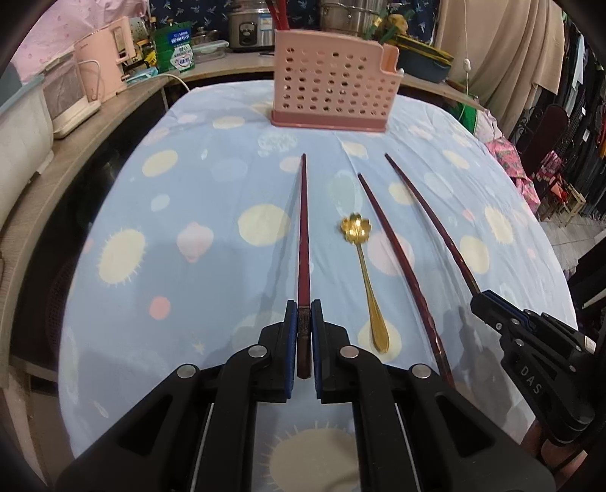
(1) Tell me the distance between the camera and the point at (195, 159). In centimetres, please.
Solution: I'd say 25.1 centimeters.
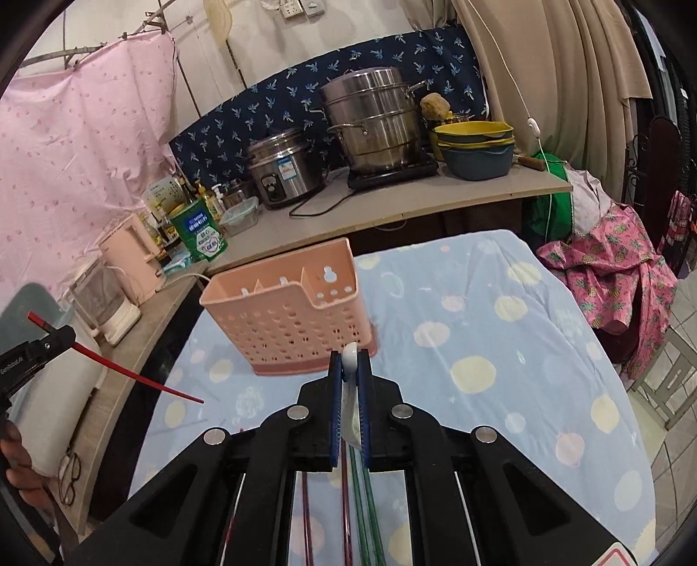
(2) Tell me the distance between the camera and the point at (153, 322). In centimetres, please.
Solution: I'd say 52.6 centimeters.
